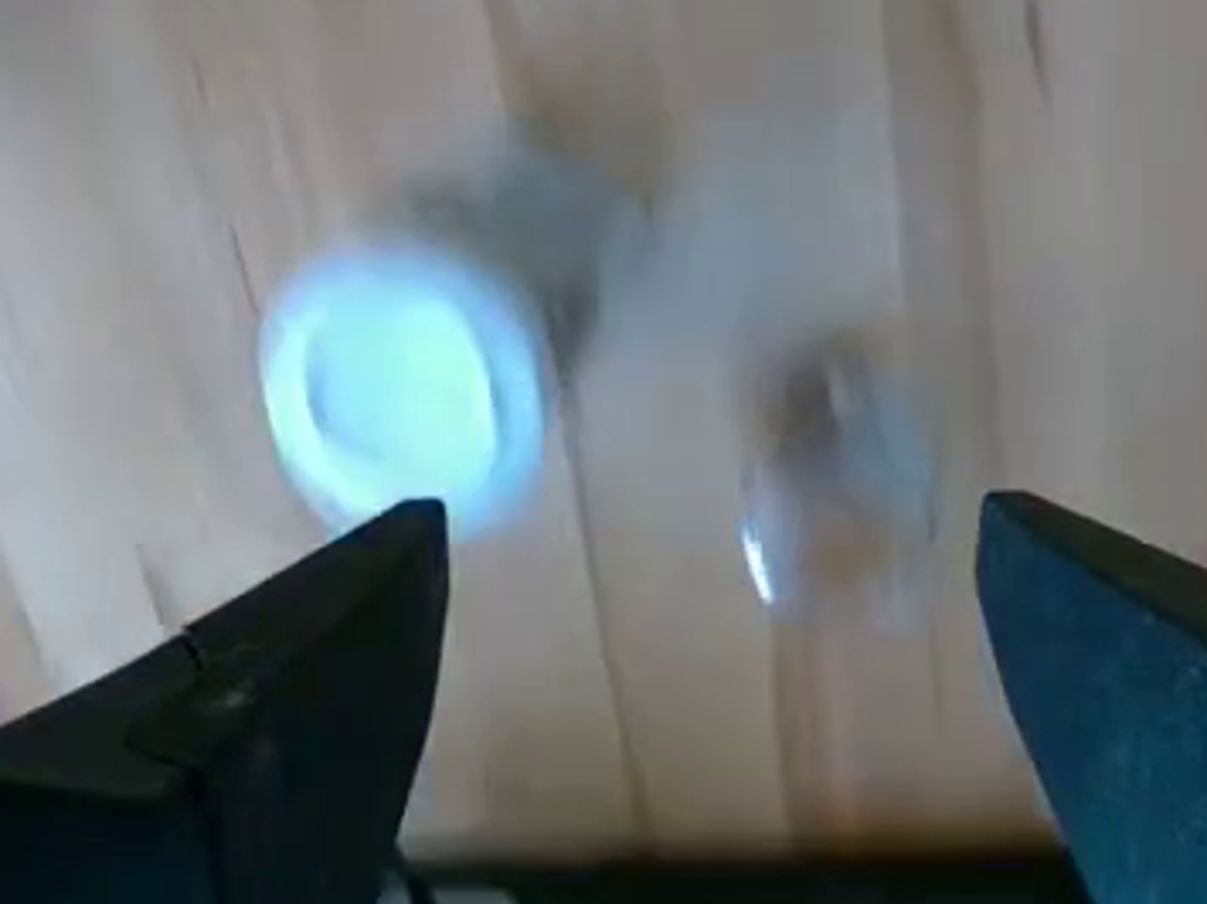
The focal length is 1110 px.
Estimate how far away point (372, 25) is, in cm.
25.4
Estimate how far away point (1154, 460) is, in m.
0.263
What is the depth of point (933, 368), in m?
0.263
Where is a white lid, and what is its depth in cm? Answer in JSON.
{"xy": [406, 341], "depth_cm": 16.4}
